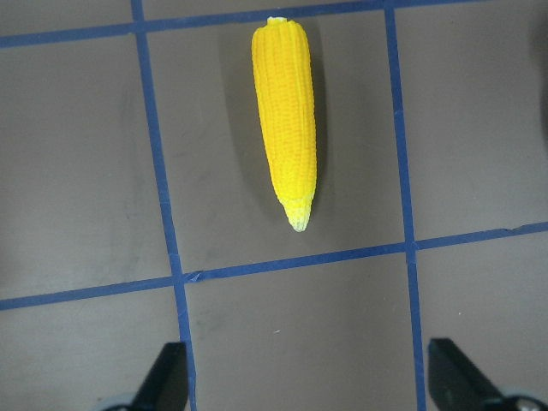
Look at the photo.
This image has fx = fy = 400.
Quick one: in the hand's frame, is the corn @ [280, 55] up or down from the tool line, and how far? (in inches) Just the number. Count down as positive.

-6.5

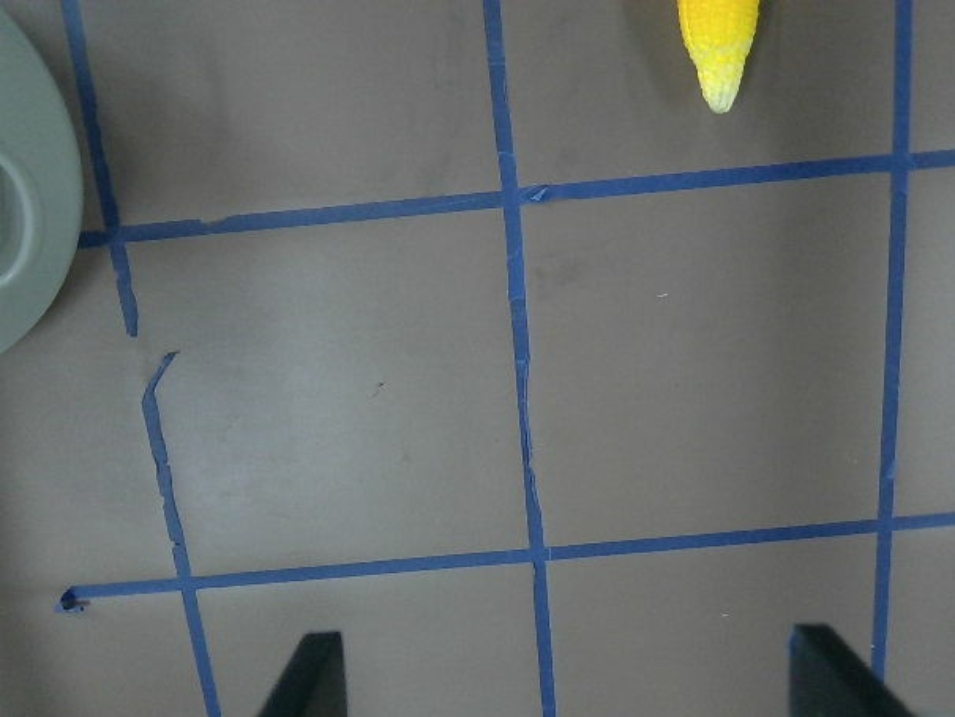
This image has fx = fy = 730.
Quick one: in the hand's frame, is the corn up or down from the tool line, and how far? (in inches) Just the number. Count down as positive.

-8.6

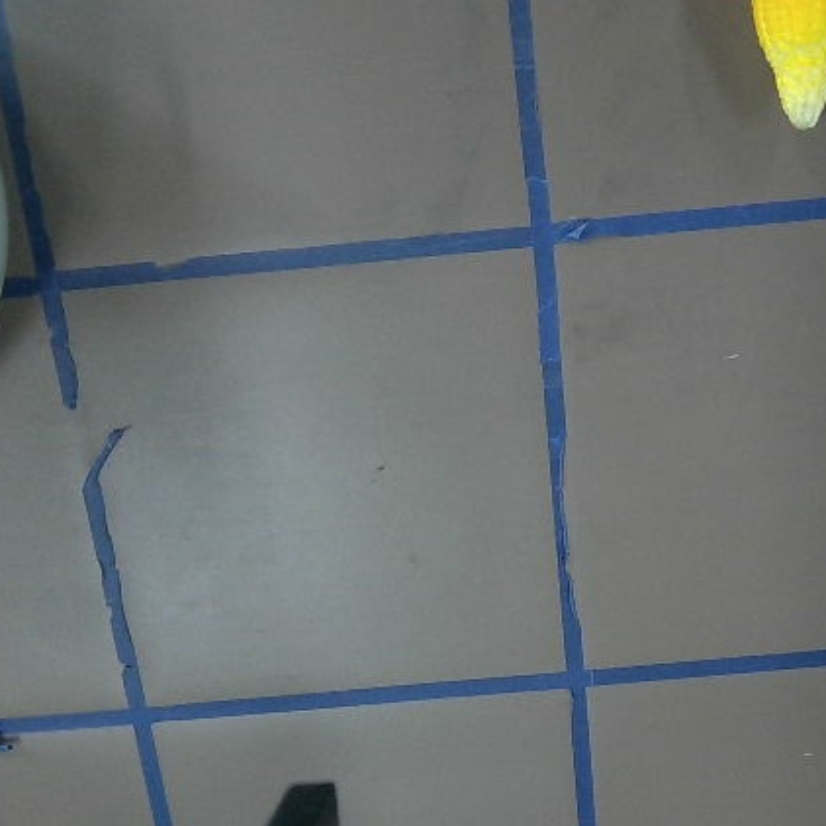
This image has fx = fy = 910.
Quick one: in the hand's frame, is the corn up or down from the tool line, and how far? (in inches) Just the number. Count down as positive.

-8.6

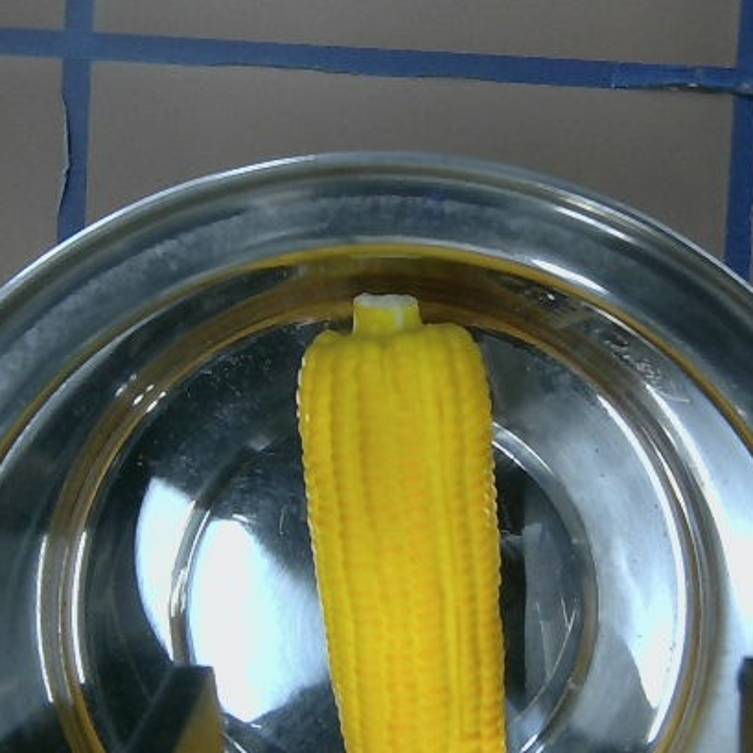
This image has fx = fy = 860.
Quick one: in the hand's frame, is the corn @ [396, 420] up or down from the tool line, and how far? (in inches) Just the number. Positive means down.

-1.6

